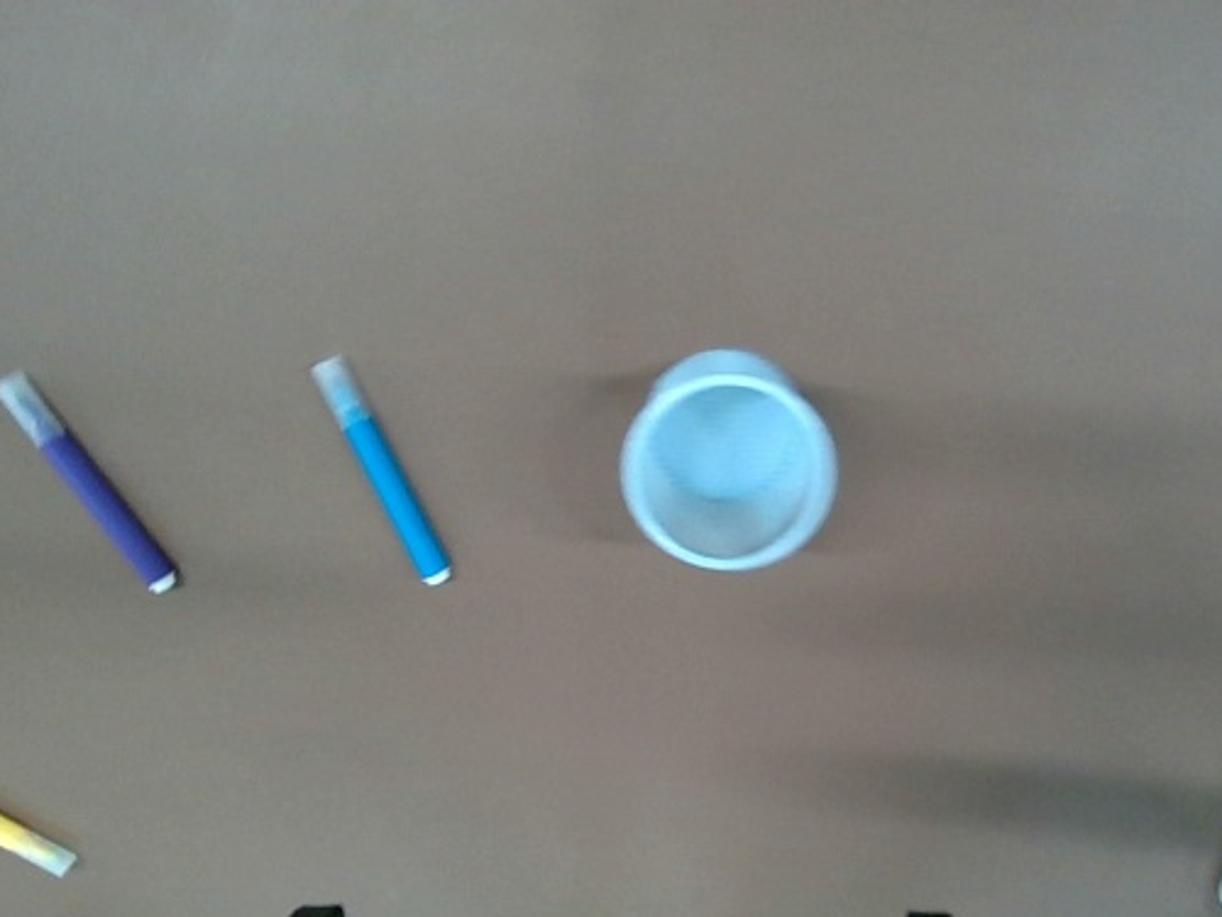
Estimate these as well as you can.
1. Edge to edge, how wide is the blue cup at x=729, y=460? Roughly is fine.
10 centimeters.
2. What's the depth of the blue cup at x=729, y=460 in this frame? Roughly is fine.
51 centimeters.
